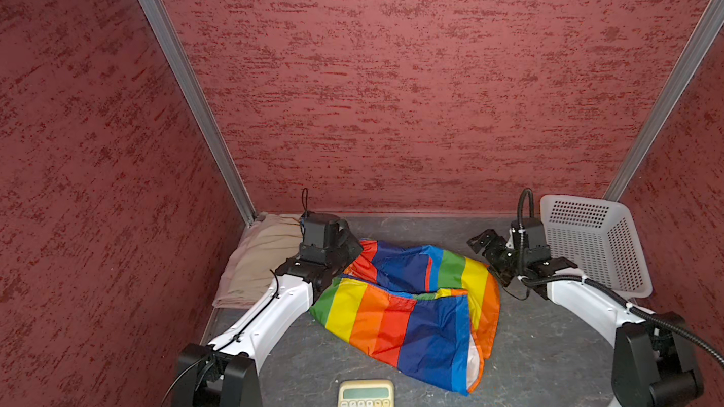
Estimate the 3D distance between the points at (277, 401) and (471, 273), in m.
0.577
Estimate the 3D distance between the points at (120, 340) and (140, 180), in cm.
32.7
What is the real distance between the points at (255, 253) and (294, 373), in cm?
37.1
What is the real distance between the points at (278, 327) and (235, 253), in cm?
66.1
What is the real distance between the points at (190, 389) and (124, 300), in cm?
41.6
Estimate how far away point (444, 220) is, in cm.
124.6
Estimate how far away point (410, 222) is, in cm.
124.0
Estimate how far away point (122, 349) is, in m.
0.718
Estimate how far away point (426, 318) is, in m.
0.956
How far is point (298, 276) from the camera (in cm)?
61.2
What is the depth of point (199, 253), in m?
1.003
